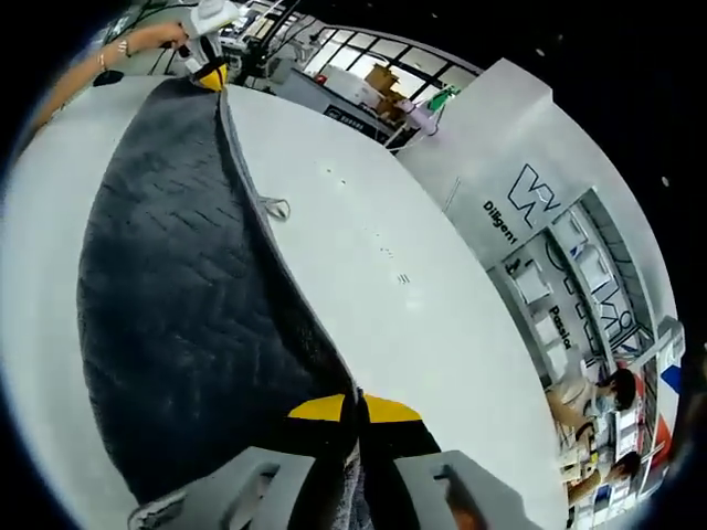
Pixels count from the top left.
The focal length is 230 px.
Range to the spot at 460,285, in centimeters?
About 47.7 centimeters.
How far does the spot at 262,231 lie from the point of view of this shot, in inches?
About 7.5 inches.
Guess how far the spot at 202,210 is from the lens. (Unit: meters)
About 0.155 meters.
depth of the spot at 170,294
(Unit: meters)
About 0.107 meters.
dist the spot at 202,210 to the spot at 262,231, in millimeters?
About 58 millimeters.
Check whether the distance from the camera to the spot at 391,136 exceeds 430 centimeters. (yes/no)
No.
